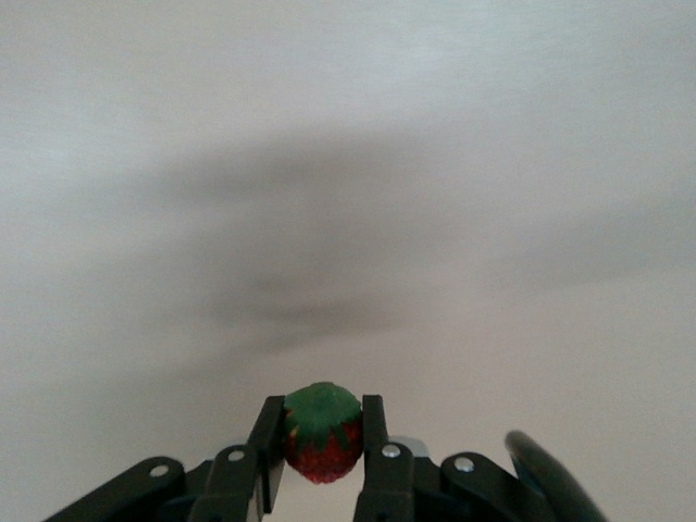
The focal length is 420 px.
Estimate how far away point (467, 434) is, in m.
0.327
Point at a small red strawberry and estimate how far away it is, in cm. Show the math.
Pixel: (322, 412)
Edge pixels: (322, 382), (322, 482)
Apparent size = 482 − 382 = 100 px
Actual size ≈ 3.2 cm
Distance from the camera = focal length × actual size / apparent size = 420 × 3.2 / 100 = 13.4 cm
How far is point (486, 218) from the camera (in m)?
0.265
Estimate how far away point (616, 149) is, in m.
0.247
